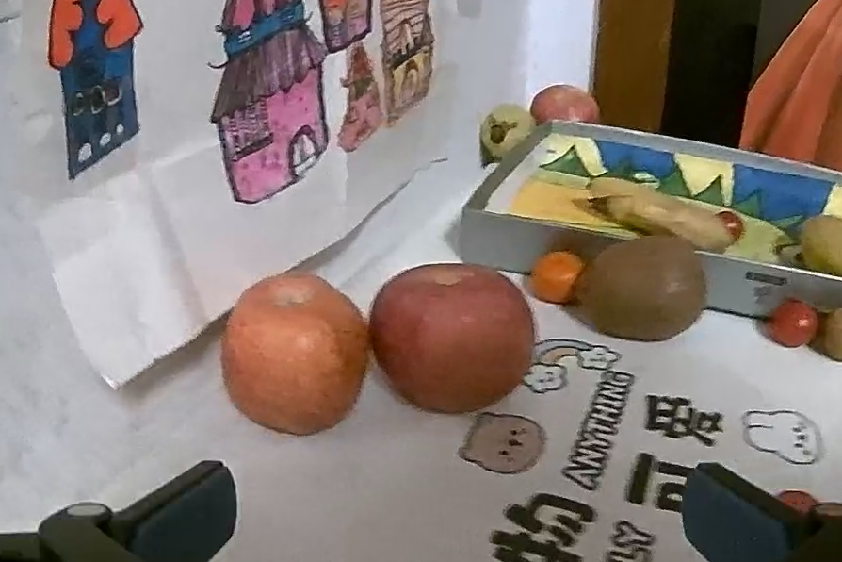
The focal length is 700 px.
**Identify the one closer to the camera: the red apple at 450,327 or the red cherry tomato at 795,322.
A: the red cherry tomato
B: the red apple**
B

**Determine the physical width of the red apple at 450,327.
A: 5.3 inches
B: 2.7 inches**
B

